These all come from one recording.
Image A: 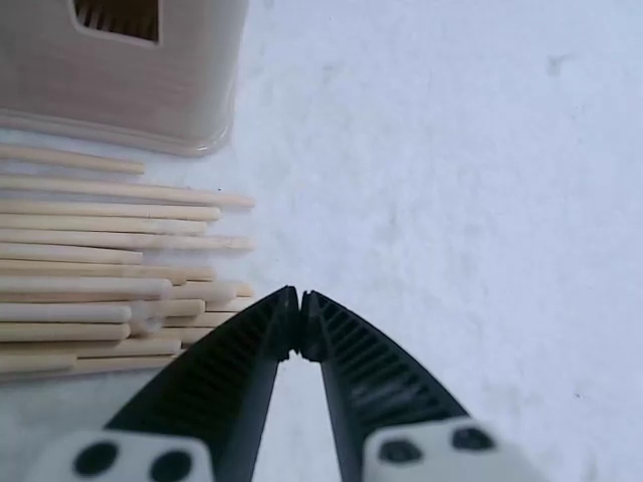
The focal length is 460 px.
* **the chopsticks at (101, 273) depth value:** 17.4 cm
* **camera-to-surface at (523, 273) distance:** 23.6 cm
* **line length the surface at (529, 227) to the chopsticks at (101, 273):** 21.1 cm
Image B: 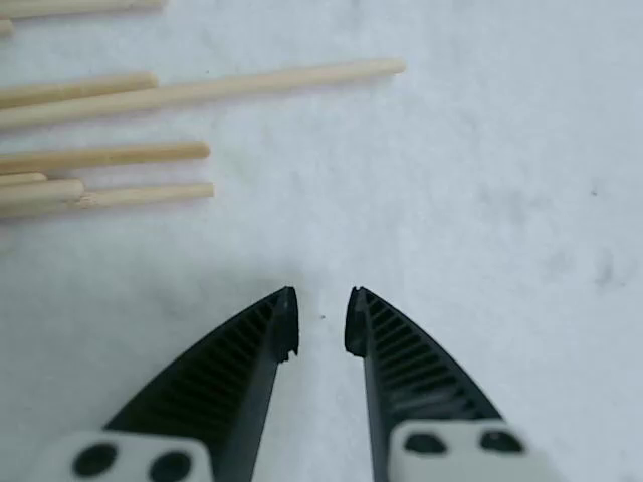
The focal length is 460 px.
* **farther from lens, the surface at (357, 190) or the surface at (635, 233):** the surface at (635, 233)
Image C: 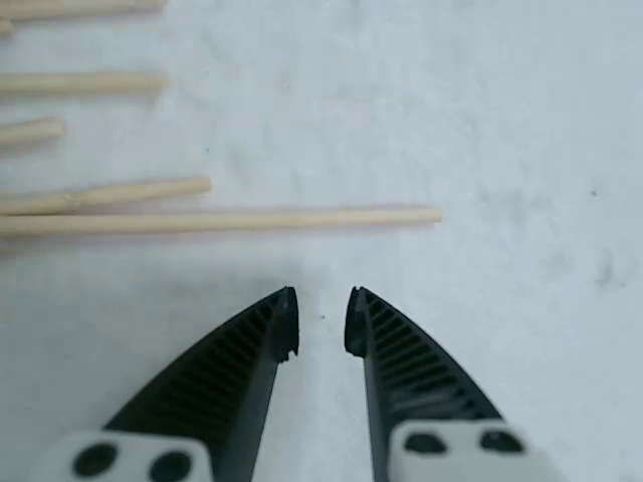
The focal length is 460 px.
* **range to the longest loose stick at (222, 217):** 13.4 cm
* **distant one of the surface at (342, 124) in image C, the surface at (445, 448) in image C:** the surface at (342, 124) in image C
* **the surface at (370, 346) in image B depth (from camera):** 10.6 cm
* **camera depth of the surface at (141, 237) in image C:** 13.1 cm
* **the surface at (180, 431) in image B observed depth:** 7.8 cm
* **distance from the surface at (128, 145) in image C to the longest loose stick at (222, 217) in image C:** 3.4 cm
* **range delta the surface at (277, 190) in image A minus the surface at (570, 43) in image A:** -11.1 cm
